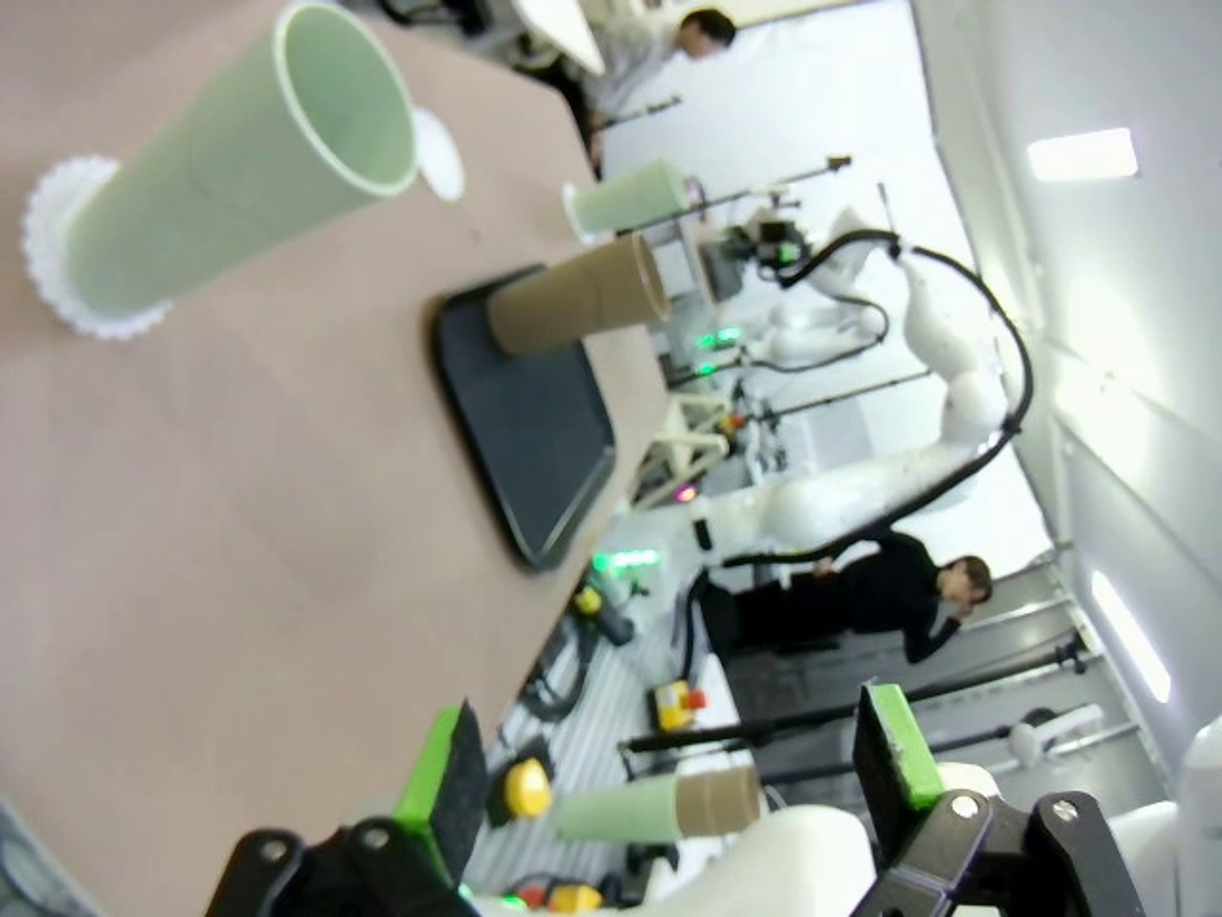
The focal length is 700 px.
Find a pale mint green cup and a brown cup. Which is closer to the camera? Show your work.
Pale mint green cup: pixel (294, 138), depth ≈ 19.1 cm
Brown cup: pixel (608, 287), depth ≈ 59.3 cm
Compare the depths: 19.1 < 59.3
Answer: pale mint green cup
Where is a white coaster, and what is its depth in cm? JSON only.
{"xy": [443, 172], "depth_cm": 62.6}
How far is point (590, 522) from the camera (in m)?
0.764
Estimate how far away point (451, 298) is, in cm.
56.4
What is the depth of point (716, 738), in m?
0.858
